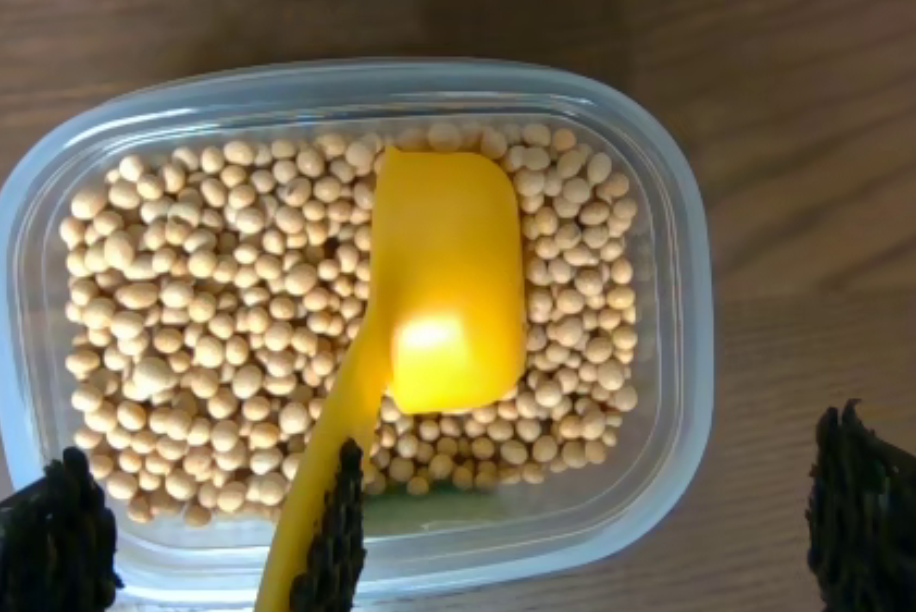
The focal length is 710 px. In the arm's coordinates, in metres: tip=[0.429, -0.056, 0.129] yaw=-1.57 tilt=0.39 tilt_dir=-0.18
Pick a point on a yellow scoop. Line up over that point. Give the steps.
Yellow scoop: pixel (438, 343)
Going straight down, the gripper lands at: (419, 400)
Error right in the image ≈ 0.004 m
Error up in the image ≈ 0.013 m
Image right, in the arm's axes = (cos(yaw), sin(yaw)) = (cos(-1.57), sin(-1.57)) = (0.001, -1.000)
Image up, in the arm's axes = (-sin(yaw), cos(yaw)) = (1.000, 0.001)
Move = error right * image right + error up * image up = 0.004 * (0.001, -1.000) + 0.013 * (1.000, 0.001) = (0.013, -0.004) m
Target = tip + move = (0.429, -0.056) + (0.013, -0.004) = (0.442, -0.060) m
Distance to move = sqrt(0.013^2 + (-0.004)^2) = 0.014 m
Lined up already (within 0.02 m)? 0.014 < 0.02, so yes
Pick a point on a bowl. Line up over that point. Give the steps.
Bowl: pixel (453, 541)
Going straight down, the gripper lands at: (419, 400)
Error right in the image ≈ 0.009 m
Error up in the image ≈ -0.036 m
Image right, in the arm's axes = (cos(yaw), sin(yaw)) = (cos(-1.57), sin(-1.57)) = (0.001, -1.000)
Image up, in the arm's axes = (-sin(yaw), cos(yaw)) = (1.000, 0.001)
Move = error right * image right + error up * image up = 0.009 * (0.001, -1.000) + (-0.036) * (1.000, 0.001) = (-0.036, -0.009) m
Target = tip + move = (0.429, -0.056) + (-0.036, -0.009) = (0.393, -0.065) m
Distance to move = sqrt((-0.036)^2 + (-0.009)^2) = 0.037 m
Lined up already (within 0.02 m)? 0.037 >= 0.02, so no
